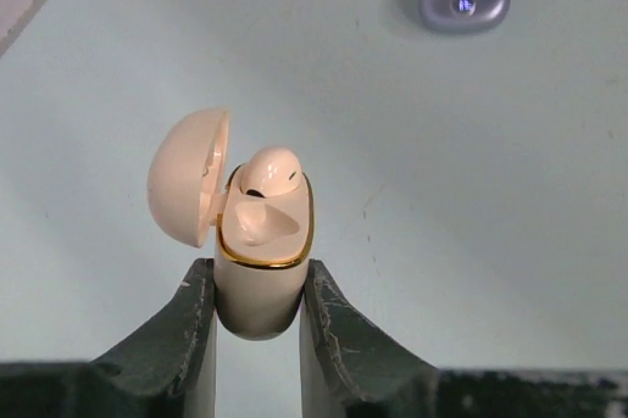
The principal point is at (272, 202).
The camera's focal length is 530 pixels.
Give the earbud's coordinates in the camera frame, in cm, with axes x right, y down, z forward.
0.0, -0.7, 12.4

